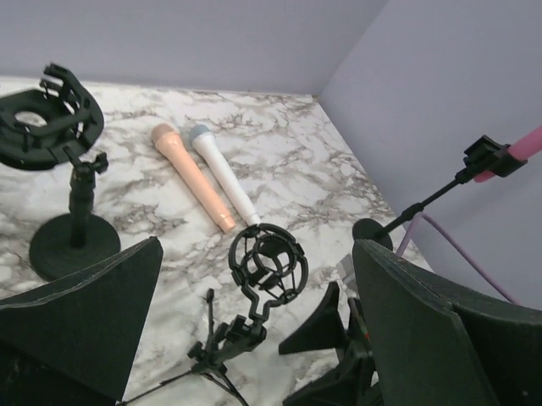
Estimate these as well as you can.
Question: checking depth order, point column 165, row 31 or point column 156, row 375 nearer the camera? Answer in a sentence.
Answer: It looks like point column 156, row 375 is nearer.

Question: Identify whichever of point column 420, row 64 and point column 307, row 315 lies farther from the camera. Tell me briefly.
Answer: Point column 420, row 64, by depth.

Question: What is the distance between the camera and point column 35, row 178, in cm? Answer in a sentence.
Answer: I'd say 48.1 centimetres.

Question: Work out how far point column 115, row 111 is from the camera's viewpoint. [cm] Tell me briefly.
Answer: About 62.3 centimetres.

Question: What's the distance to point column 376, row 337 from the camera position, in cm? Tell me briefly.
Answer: Around 11.7 centimetres.

